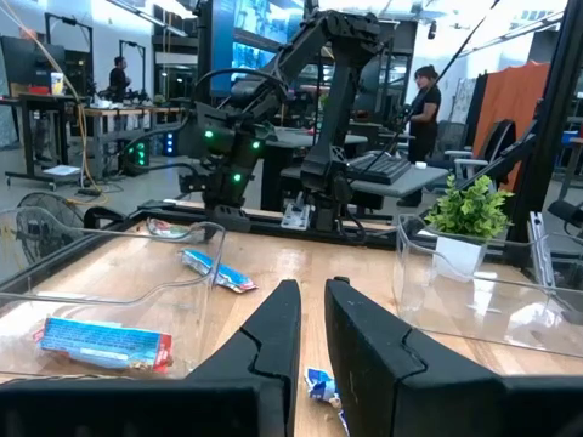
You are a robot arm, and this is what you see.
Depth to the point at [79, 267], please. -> 0.549 m
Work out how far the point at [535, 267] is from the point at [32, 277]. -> 0.766 m
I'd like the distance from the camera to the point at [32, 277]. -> 0.477 m
